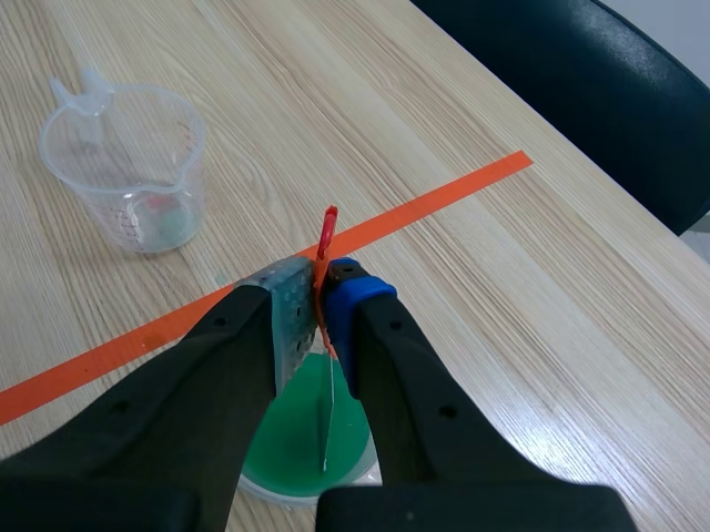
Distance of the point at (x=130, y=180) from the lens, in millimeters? The point at (x=130, y=180) sits about 347 millimeters away.
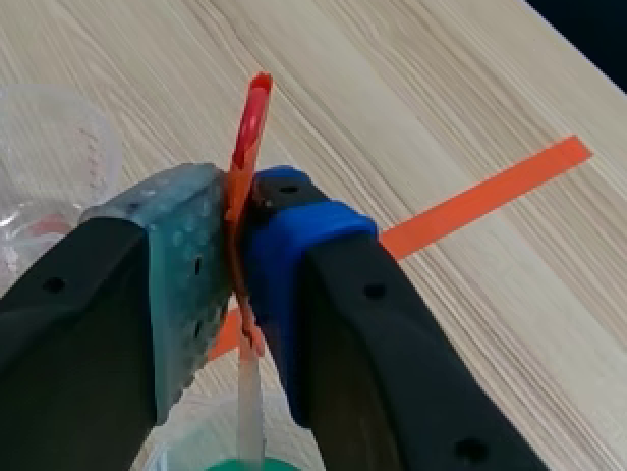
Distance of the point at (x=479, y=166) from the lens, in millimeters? The point at (x=479, y=166) sits about 512 millimeters away.
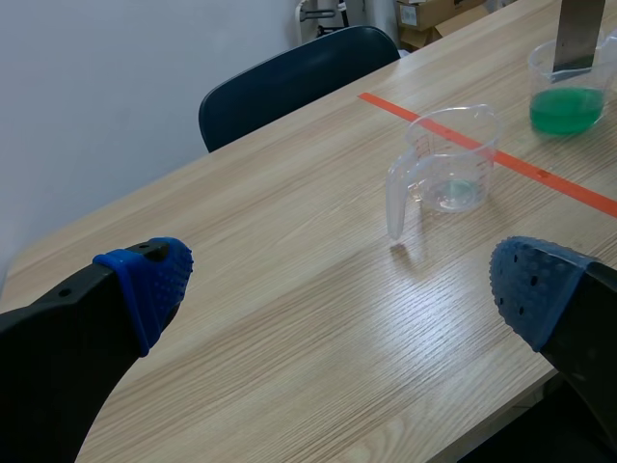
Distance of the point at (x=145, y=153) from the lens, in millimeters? The point at (x=145, y=153) sits about 926 millimeters away.
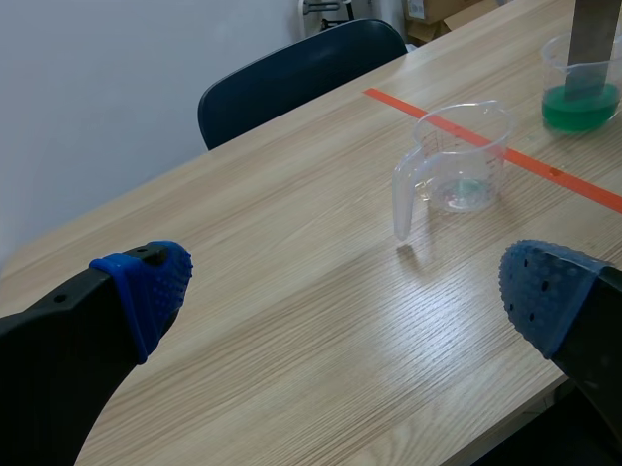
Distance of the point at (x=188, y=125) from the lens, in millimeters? The point at (x=188, y=125) sits about 1115 millimeters away.
